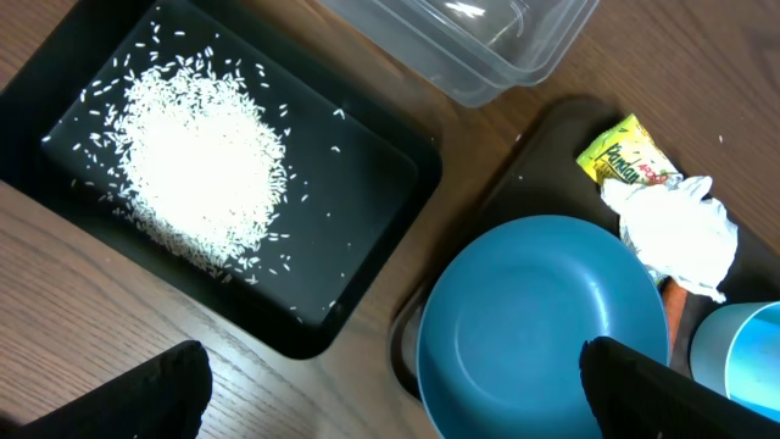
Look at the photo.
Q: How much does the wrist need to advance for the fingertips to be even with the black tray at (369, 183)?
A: 23.5 centimeters.
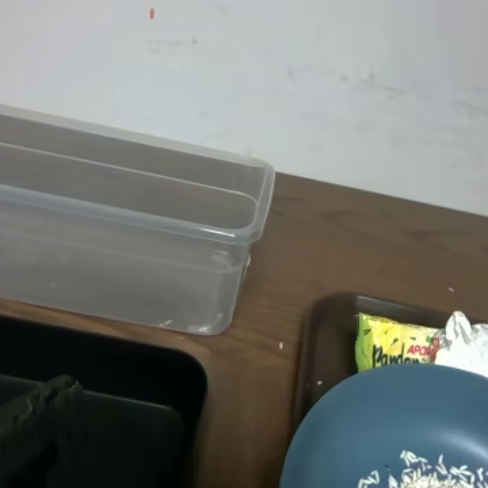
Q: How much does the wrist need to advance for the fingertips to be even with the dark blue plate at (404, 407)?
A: 13.7 centimeters.
